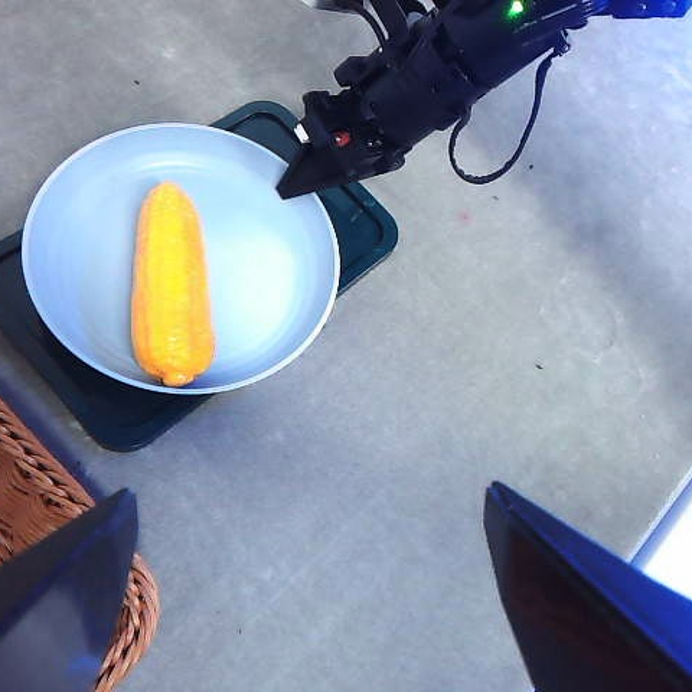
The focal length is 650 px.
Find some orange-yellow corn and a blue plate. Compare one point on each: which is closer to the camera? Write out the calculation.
Orange-yellow corn: at (170, 283), depth: about 39.6 cm
Blue plate: at (85, 215), depth: about 44.1 cm
Comparison: 39.6 < 44.1
Closer: orange-yellow corn
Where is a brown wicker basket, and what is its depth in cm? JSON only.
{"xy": [0, 462], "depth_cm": 33.2}
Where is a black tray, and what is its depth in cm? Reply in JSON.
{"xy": [366, 229], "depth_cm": 50.5}
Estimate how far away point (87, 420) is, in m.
0.396
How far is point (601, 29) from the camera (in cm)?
67.5
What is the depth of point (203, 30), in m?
0.555
